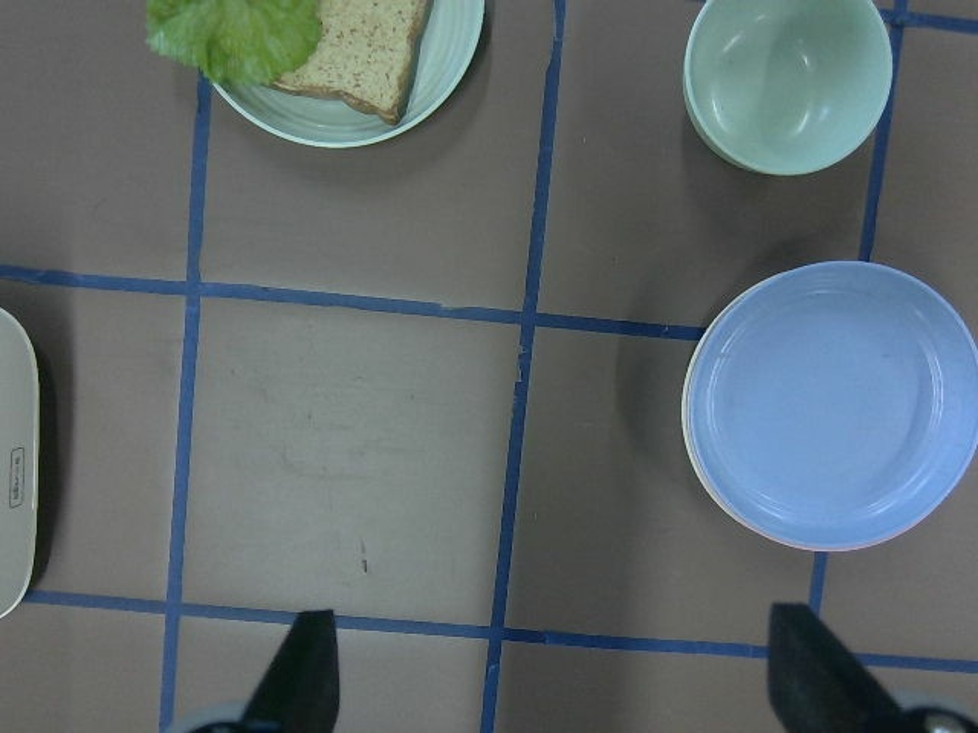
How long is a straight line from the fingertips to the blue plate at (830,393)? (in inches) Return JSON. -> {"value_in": 17.0}
